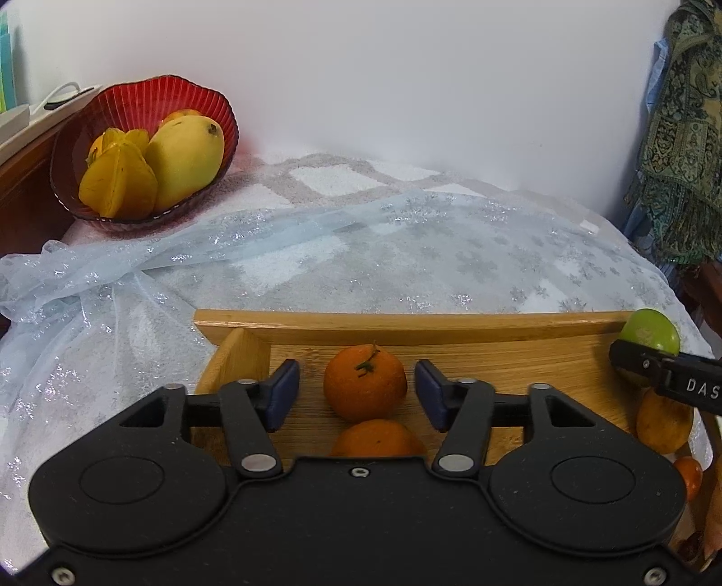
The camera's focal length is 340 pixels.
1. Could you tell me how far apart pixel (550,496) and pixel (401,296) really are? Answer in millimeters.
198 mm.
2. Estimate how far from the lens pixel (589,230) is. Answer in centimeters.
41.7 cm.
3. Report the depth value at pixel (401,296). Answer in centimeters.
24.0 cm.
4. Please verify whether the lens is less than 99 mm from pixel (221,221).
No.
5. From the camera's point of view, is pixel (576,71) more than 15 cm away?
Yes.
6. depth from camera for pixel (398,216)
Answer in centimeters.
32.2 cm.
